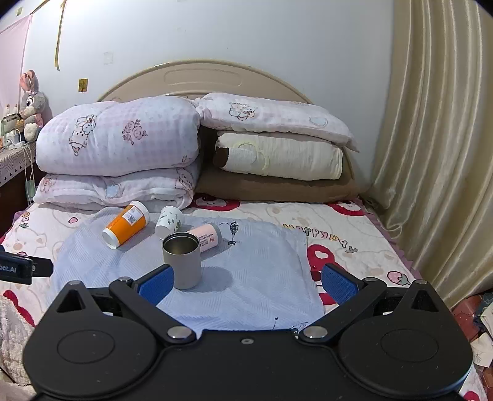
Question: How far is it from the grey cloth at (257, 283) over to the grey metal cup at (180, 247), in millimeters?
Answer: 190 millimeters

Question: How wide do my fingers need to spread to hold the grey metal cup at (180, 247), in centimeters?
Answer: 7.3 centimeters

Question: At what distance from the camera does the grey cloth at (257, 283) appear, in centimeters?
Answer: 50.8 centimeters

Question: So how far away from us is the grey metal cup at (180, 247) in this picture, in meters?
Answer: 0.469 meters

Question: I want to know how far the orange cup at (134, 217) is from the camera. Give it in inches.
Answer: 22.8 inches

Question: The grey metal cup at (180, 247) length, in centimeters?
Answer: 12.2 centimeters

